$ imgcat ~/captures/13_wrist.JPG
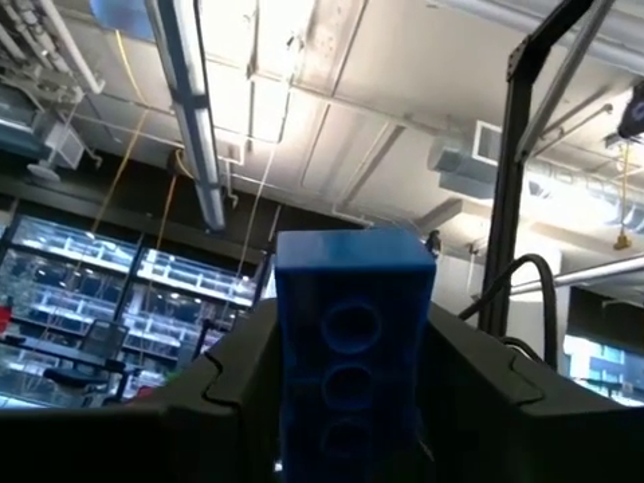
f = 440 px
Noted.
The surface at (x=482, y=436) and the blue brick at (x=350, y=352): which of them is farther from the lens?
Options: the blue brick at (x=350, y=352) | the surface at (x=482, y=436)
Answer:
the blue brick at (x=350, y=352)
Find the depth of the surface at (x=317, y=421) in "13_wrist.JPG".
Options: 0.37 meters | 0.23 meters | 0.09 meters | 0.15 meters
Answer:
0.09 meters
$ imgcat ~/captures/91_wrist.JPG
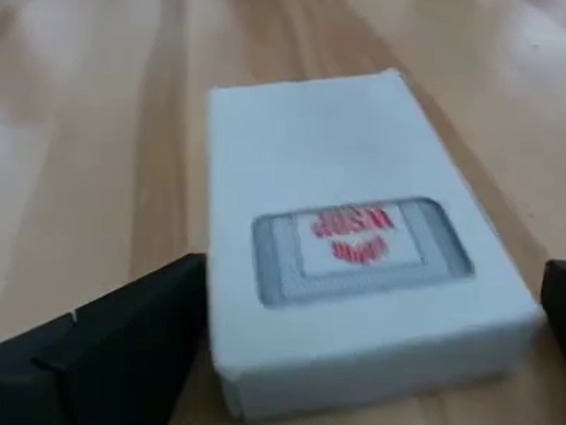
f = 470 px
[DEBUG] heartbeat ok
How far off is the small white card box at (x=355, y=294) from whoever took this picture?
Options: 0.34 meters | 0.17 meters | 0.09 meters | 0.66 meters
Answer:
0.09 meters
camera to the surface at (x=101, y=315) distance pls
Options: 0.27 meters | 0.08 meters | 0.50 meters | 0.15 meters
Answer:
0.08 meters
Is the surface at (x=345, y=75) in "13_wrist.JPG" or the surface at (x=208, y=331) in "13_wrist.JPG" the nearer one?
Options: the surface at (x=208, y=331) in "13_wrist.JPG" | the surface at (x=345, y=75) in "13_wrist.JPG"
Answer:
the surface at (x=345, y=75) in "13_wrist.JPG"
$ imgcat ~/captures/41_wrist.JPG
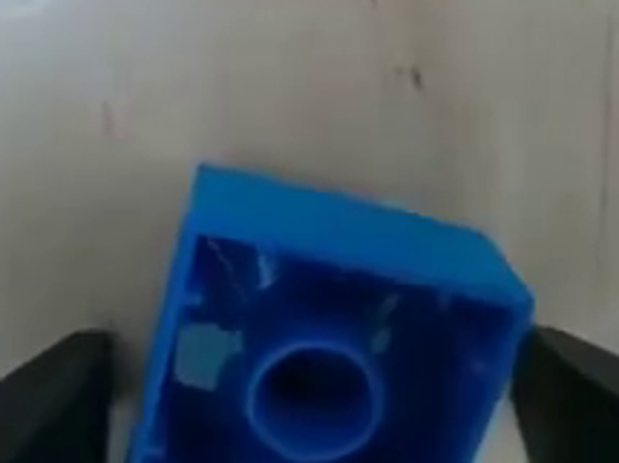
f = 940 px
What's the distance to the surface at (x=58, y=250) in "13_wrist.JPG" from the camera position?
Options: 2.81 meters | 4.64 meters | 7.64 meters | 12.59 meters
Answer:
4.64 meters
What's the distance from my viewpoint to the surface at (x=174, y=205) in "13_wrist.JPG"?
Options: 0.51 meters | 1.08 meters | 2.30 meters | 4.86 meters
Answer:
4.86 meters
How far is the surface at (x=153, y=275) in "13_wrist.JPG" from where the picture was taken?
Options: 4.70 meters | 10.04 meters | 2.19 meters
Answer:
4.70 meters
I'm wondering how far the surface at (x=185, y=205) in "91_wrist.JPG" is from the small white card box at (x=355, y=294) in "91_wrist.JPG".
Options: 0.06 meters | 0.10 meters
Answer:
0.06 meters
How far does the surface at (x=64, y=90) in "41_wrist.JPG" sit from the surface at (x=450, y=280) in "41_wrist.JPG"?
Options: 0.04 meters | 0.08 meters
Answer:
0.04 meters
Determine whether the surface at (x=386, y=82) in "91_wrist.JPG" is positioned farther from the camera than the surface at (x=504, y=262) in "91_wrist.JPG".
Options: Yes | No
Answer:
Yes
